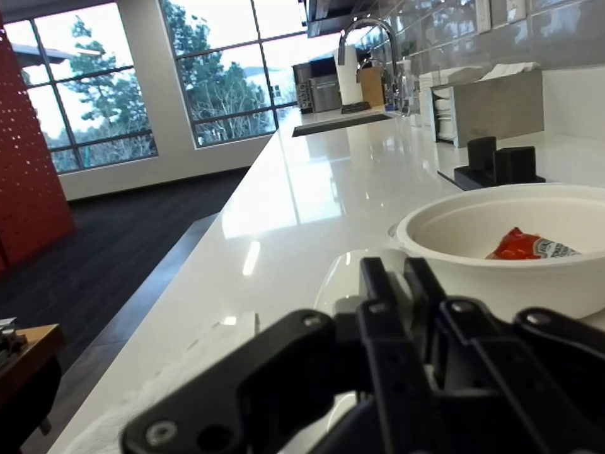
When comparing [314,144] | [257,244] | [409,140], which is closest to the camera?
[257,244]

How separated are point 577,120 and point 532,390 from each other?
767 mm

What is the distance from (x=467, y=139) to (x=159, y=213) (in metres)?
3.524

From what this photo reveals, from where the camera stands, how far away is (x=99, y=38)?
14.931 feet

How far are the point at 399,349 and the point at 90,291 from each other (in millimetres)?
2745

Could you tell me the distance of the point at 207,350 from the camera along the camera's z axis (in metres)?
0.298

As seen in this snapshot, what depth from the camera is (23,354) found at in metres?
0.525

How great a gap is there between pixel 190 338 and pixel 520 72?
72.4 centimetres

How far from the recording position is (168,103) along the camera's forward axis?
186.43 inches

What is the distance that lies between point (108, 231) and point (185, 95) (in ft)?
5.653

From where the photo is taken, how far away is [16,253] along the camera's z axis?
11.049 feet

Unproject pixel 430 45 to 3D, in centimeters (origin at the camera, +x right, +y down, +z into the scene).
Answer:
(39.2, -55.7, 141.7)

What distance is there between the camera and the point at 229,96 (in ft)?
15.574

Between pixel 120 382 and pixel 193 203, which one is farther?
pixel 193 203

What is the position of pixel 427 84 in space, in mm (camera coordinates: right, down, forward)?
(292, -331, 1074)

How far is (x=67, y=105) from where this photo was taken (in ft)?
15.540

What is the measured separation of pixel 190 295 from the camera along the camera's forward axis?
403 millimetres

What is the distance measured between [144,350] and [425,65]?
1.411 meters

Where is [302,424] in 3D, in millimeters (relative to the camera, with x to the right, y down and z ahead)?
(0, 50, 116)

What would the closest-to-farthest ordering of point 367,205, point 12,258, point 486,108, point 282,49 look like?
1. point 367,205
2. point 486,108
3. point 12,258
4. point 282,49

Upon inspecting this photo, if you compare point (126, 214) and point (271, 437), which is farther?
point (126, 214)

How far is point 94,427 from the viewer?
0.769 feet
